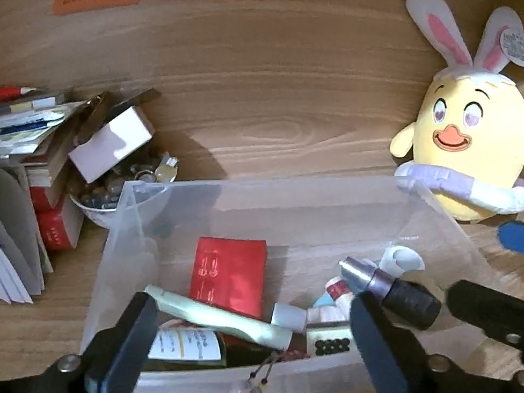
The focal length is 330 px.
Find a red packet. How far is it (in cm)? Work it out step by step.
Position in the image: (229, 266)
Opposite edges: (192, 272), (263, 279)
Apparent size = sqrt((263 - 192)^2 + (279 - 272)^2) = 71 px
True size ≈ 5.4 cm
Distance = focal length * true size / apparent size = 330 * 5.4 / 71 = 25.1 cm
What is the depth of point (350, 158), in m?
0.416
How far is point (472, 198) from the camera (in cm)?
27.2
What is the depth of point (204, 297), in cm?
23.4
